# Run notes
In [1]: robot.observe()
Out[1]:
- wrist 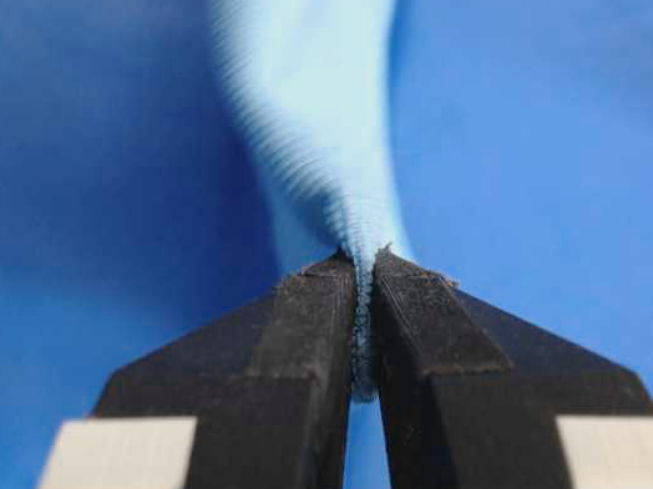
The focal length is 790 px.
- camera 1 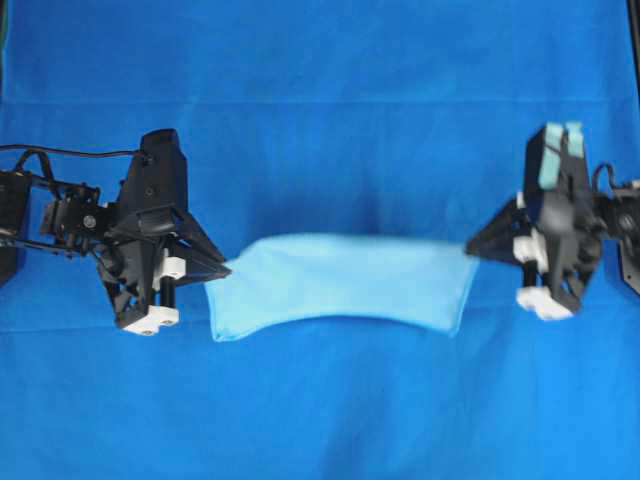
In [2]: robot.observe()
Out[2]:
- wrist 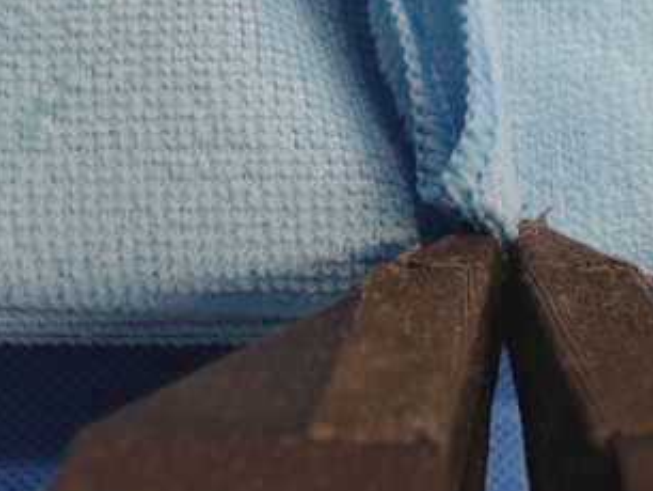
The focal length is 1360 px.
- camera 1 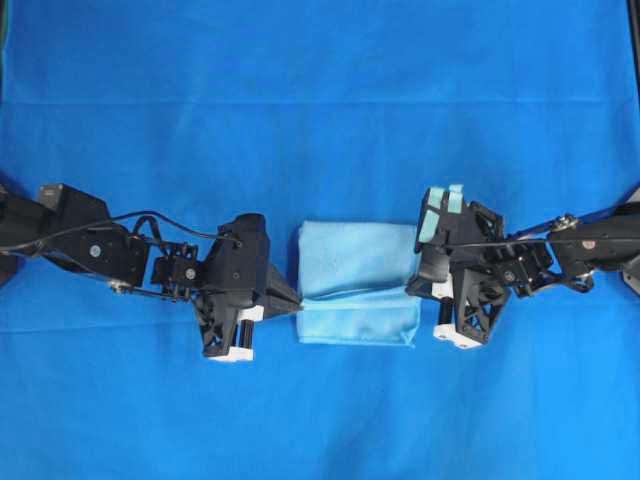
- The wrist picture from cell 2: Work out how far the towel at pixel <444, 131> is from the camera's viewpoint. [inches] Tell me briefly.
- Estimated at 6.6 inches.
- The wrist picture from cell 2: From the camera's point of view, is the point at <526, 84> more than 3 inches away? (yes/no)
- yes
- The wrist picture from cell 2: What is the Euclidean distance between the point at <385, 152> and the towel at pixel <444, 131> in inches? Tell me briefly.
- Around 0.3 inches.
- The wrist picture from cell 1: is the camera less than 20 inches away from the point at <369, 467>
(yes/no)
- yes
